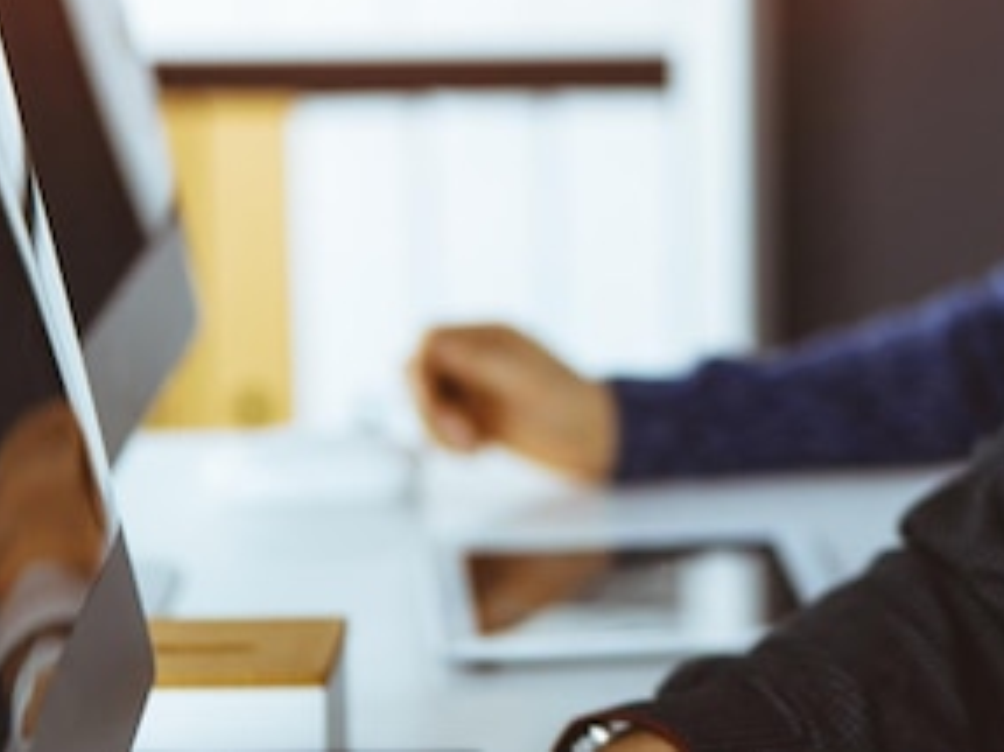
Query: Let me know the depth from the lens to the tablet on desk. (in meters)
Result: 2.73 m
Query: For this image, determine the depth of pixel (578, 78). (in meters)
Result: 3.88 m
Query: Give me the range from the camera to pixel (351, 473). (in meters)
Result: 2.98 m
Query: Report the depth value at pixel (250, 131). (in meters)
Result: 3.85 m
